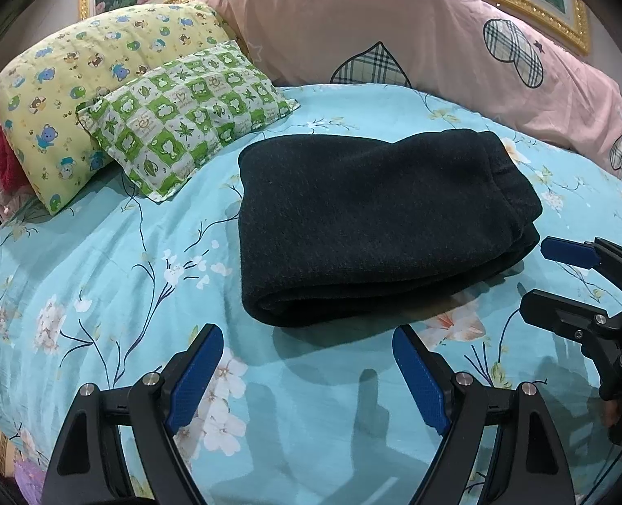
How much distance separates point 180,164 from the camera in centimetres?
28.8

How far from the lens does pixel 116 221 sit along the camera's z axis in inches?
9.43

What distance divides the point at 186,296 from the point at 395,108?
47.2cm

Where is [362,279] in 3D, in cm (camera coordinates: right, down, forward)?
(2.5, 1.3, 12.1)

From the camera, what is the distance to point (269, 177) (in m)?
0.163

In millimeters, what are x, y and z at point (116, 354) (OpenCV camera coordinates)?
(-148, 76, 138)

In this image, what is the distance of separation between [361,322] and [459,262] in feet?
0.244

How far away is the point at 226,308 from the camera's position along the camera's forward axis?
16.9 cm

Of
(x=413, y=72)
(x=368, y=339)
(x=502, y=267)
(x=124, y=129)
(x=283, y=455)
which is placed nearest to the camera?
(x=283, y=455)

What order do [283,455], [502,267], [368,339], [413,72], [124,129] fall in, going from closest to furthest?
[283,455] < [368,339] < [502,267] < [124,129] < [413,72]

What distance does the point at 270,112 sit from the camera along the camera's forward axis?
407 mm

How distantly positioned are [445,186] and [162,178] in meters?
0.315

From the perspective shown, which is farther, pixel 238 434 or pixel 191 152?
pixel 191 152

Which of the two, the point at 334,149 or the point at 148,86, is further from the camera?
the point at 148,86

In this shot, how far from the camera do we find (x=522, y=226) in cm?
14.0

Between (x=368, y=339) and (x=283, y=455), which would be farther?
(x=368, y=339)

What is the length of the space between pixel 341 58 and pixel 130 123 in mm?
437

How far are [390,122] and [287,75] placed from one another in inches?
11.00

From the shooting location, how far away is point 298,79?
48.4 cm

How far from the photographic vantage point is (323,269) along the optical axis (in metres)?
0.117

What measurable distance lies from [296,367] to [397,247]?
91mm

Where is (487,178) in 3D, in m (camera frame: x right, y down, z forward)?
(0.148, -0.063, 0.168)

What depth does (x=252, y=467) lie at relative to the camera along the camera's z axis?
0.312 feet
